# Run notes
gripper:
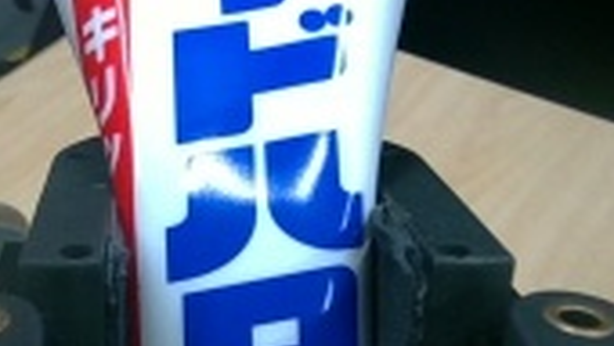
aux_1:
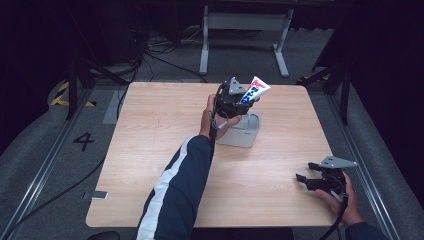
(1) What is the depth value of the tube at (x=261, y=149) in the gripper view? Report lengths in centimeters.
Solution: 9.0
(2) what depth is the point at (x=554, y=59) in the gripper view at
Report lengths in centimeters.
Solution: 70.6
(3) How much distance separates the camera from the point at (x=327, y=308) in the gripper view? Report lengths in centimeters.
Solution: 9.1
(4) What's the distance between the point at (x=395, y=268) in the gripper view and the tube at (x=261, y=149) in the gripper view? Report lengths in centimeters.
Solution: 2.0
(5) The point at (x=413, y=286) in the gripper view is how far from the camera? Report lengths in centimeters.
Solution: 8.5
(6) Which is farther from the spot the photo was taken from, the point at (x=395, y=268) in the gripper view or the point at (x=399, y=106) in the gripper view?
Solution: point at (x=399, y=106) in the gripper view
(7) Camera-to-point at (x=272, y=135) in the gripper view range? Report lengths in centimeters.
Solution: 9.1
